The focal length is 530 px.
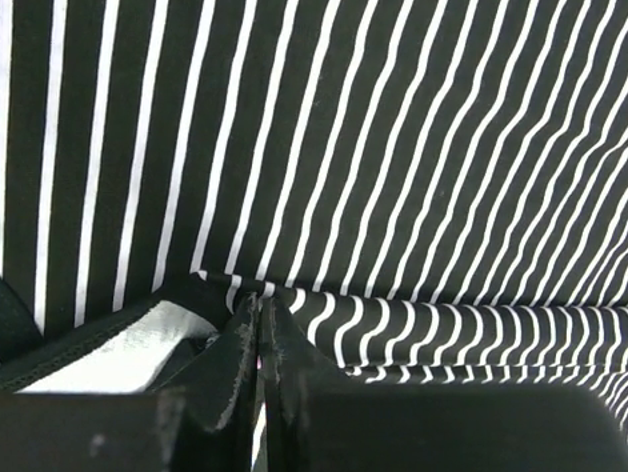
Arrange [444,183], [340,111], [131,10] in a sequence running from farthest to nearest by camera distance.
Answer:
[444,183] → [340,111] → [131,10]

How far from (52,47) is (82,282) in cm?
6.1

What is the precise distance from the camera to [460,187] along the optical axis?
6.96 inches

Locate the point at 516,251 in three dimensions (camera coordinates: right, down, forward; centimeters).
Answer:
(7.4, 0.6, 19.8)

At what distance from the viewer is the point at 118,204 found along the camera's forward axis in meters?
0.135

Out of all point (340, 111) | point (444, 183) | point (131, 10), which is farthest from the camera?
point (444, 183)

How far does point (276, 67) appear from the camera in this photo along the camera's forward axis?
136mm

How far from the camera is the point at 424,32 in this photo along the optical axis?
0.486 feet

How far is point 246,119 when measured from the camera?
0.139 m

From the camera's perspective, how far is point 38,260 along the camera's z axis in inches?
5.22

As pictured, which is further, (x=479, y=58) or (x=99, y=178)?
(x=479, y=58)

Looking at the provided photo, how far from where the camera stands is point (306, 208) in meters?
0.158

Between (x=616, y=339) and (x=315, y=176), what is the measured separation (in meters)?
0.156

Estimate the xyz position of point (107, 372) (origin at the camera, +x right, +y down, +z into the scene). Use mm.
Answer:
(-57, 38, 141)

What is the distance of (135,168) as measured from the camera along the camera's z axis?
0.437 feet

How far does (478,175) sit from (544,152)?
0.025 meters

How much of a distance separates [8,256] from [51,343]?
0.085 feet

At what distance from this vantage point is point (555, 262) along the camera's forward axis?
0.678ft

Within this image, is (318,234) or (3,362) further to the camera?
(318,234)

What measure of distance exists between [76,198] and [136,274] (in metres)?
0.027

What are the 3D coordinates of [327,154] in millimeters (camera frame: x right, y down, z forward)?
(4, -24, 153)

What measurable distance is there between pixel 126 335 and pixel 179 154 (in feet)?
0.169

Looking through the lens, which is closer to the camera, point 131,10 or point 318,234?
point 131,10
